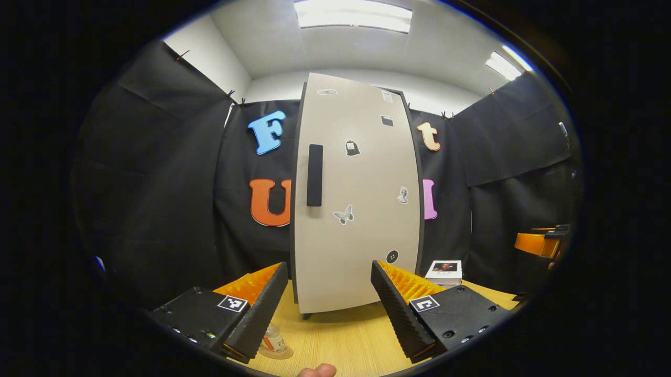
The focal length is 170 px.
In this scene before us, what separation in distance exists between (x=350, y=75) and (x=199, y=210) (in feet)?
6.741

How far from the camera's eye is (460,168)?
926mm

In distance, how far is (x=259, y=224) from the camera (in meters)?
0.824

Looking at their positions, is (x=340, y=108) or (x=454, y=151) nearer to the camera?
(x=340, y=108)

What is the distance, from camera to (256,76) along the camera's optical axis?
1.550 m

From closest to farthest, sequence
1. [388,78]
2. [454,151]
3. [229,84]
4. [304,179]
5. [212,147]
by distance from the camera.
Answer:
[304,179], [212,147], [454,151], [229,84], [388,78]

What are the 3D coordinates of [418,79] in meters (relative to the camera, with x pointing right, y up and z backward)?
(1.052, 1.570, -1.457)

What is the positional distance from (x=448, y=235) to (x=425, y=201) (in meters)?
0.342

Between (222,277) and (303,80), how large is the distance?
7.317ft

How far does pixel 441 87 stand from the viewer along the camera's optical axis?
1418 millimetres

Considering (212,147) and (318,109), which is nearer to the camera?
(318,109)

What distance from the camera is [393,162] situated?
444 millimetres

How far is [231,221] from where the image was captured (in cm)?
80.2

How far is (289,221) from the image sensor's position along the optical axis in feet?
2.702

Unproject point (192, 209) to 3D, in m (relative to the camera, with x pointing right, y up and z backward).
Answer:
(-0.719, -0.115, -0.625)

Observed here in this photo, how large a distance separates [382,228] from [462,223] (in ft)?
2.915

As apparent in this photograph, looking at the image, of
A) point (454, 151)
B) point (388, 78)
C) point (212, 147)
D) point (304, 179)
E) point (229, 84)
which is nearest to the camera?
point (304, 179)

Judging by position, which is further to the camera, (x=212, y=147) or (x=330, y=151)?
(x=212, y=147)

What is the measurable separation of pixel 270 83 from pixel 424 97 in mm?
1811

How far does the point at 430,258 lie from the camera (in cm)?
93.1

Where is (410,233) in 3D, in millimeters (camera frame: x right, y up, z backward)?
(222, -142, -434)

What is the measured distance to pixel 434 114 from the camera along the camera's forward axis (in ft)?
3.521

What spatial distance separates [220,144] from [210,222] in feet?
1.782
